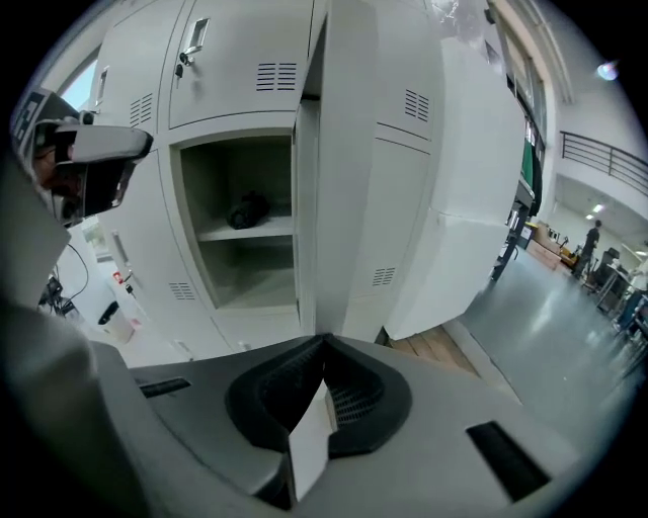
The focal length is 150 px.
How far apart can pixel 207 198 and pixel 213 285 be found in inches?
9.95

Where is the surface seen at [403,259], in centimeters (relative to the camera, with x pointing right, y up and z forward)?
(23.2, -0.3, 41.9)

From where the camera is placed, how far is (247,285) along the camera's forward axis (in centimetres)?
47.2

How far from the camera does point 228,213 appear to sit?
1.081 ft

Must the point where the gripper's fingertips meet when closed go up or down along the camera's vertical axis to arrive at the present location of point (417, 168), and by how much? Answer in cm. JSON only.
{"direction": "up", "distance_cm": 26.0}

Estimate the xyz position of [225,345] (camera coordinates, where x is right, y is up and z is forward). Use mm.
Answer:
(-366, -322, 462)

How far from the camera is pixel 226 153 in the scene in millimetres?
472

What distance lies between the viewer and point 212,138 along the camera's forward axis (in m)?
0.190

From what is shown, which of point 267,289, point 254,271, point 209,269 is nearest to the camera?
point 209,269

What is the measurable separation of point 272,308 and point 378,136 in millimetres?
488

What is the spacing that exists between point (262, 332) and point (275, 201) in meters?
0.520

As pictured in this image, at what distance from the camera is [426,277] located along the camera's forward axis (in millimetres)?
391

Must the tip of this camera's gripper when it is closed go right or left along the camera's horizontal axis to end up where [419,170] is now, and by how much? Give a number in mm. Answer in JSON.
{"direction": "right", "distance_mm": 227}

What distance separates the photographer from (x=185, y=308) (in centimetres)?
34.9

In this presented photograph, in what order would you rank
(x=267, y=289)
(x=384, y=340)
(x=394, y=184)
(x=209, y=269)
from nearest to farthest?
(x=394, y=184), (x=209, y=269), (x=267, y=289), (x=384, y=340)

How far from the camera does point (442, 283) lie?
1.389 feet

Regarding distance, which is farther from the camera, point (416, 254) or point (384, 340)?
point (384, 340)

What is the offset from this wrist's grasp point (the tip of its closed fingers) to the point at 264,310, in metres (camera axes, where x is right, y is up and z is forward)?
(-0.163, -0.094, 0.301)

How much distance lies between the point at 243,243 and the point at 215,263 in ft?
0.854

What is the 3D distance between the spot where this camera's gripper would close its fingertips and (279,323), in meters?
0.381

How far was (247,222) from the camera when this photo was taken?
1.126 feet

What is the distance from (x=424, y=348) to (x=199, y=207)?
0.986 metres

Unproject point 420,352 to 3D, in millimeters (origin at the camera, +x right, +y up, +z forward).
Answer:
(429, -420, 552)

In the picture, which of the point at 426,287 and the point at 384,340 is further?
the point at 384,340

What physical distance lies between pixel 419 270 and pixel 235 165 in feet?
2.542

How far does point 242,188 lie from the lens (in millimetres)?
567

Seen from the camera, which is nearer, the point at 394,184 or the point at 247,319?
the point at 394,184
